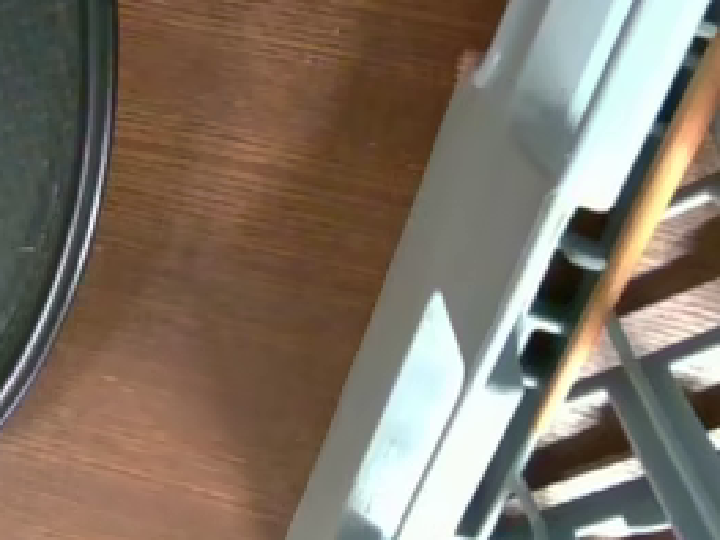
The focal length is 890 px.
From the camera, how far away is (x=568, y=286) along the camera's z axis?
22.6 cm

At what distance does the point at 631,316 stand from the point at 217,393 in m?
0.116

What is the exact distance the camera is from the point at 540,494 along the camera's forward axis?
26.2cm

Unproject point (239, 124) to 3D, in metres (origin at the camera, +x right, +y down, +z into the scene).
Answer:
(-0.032, -0.037, 0.231)

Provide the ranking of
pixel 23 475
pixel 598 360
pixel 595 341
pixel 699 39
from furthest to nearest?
pixel 23 475
pixel 598 360
pixel 595 341
pixel 699 39

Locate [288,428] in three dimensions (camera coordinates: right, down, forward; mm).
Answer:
(-21, 47, 261)

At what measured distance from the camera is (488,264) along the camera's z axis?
0.145m

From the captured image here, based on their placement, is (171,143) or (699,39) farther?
(171,143)

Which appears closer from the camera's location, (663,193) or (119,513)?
(663,193)

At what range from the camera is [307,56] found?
225 millimetres

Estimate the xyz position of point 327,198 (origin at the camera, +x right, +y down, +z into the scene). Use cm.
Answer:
(-0.9, -1.8, 23.7)

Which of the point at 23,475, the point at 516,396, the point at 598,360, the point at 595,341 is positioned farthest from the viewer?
the point at 23,475

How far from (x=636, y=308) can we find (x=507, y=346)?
11.3 centimetres

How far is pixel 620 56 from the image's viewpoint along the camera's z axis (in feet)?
0.401

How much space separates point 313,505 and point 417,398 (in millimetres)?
80

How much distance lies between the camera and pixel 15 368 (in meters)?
0.238

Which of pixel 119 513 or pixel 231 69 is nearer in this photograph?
pixel 231 69

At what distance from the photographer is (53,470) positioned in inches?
10.61

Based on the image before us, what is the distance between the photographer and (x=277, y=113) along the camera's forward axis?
230mm

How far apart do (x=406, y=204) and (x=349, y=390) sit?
52 millimetres

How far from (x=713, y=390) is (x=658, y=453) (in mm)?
65

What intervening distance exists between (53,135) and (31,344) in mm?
57

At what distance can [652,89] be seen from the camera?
12.4cm
